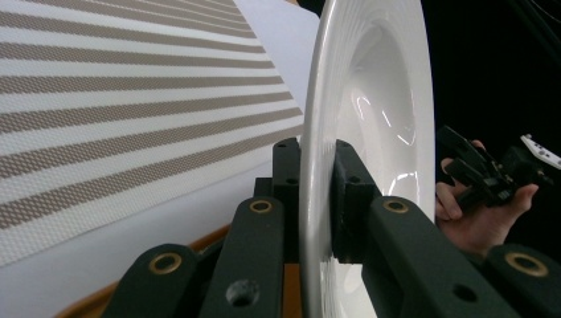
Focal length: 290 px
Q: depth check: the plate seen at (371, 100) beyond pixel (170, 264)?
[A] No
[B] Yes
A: B
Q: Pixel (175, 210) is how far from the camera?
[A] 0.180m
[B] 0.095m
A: A
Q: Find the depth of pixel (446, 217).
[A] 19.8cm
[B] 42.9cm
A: B
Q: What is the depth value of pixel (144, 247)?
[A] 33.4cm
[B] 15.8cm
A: B
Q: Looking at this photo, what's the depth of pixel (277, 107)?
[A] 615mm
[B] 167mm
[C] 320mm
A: C
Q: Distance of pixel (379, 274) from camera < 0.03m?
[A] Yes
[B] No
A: B
